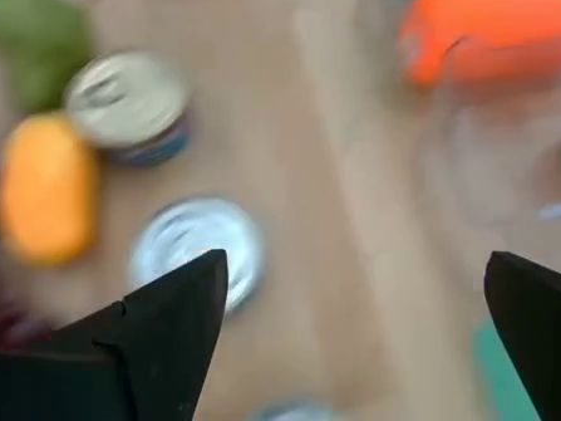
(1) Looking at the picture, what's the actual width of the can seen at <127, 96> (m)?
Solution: 0.082
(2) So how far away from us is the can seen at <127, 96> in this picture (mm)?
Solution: 298
